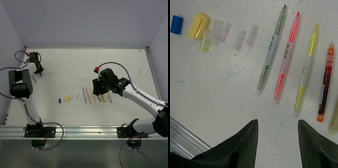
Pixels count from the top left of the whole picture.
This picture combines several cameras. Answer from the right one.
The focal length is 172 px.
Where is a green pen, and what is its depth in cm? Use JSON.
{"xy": [272, 53], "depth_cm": 26.5}
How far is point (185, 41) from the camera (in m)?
0.313
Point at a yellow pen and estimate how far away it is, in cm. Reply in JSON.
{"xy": [307, 66], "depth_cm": 25.2}
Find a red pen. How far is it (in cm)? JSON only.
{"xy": [325, 84], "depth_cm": 25.0}
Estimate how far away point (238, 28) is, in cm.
28.0
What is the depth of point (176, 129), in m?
0.353
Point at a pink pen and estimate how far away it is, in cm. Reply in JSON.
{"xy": [287, 55], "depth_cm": 25.7}
